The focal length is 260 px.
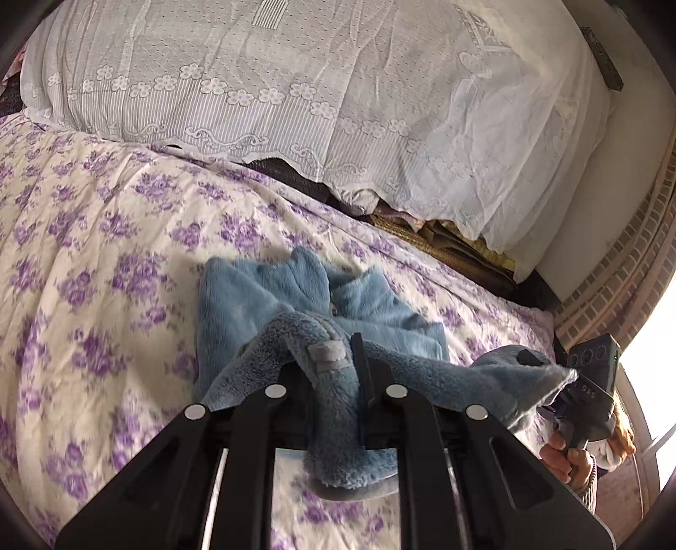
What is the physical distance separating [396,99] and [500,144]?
0.290 m

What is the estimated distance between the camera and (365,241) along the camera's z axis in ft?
1.556

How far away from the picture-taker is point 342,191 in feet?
1.871

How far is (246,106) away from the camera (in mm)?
410

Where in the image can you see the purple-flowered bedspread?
(105,253)

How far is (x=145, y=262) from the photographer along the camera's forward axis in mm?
226

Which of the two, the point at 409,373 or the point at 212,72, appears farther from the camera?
the point at 212,72

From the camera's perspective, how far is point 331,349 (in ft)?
0.302

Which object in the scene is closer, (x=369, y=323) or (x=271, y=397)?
(x=271, y=397)

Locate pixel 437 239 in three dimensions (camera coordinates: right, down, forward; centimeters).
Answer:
(28.8, -10.7, 68.3)

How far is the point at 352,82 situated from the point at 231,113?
0.250 meters

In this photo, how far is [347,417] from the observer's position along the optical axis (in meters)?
0.074

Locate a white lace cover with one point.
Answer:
(338, 93)

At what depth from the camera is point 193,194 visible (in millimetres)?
328

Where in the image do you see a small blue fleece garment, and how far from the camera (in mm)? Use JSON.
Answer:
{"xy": [270, 296], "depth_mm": 270}

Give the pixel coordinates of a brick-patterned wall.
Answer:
[625,270]

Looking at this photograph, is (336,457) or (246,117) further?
(246,117)

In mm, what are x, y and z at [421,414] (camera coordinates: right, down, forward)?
(25, 40, 65)

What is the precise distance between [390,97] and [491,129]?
0.266 meters

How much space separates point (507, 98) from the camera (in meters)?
0.419

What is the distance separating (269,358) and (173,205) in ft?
0.994
